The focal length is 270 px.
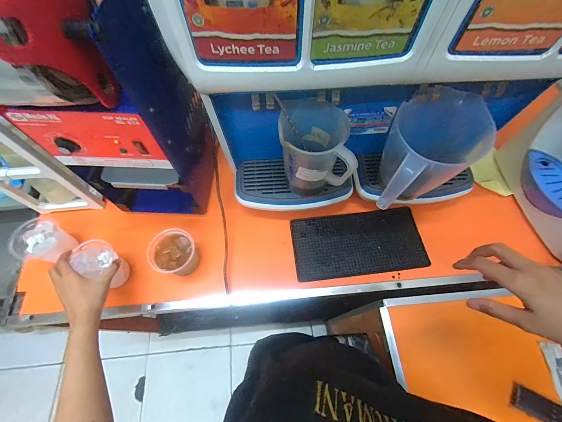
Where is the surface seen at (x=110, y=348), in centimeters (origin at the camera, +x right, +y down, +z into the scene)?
(-79.4, 63.8, 125.2)

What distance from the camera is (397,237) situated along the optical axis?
612 millimetres

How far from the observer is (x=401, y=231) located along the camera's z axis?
61.3 cm

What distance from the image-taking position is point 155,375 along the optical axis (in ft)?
4.192

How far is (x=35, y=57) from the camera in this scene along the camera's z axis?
241 mm

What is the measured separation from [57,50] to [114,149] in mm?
184

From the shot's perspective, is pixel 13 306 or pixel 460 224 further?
pixel 460 224

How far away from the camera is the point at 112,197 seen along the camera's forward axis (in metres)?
0.590

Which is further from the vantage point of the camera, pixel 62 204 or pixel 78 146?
pixel 62 204

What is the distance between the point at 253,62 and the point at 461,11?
0.692 feet

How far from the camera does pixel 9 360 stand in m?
1.435

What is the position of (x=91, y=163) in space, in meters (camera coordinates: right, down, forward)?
(-0.334, -0.083, 0.474)

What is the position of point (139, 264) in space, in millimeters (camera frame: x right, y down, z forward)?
(-331, 124, 629)

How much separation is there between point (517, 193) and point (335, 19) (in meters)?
0.693

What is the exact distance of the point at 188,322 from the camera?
48.97 inches

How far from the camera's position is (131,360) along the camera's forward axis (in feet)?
4.273

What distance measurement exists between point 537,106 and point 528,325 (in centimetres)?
51.5

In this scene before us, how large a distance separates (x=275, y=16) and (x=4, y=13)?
220 millimetres

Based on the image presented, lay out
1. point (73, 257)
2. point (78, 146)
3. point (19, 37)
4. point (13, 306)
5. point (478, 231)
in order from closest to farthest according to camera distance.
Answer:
point (19, 37), point (78, 146), point (73, 257), point (13, 306), point (478, 231)

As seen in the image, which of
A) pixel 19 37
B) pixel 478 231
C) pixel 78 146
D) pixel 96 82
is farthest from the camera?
pixel 478 231

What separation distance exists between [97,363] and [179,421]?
109.5cm

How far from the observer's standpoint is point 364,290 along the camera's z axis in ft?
1.940

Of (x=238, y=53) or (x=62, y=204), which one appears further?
(x=62, y=204)
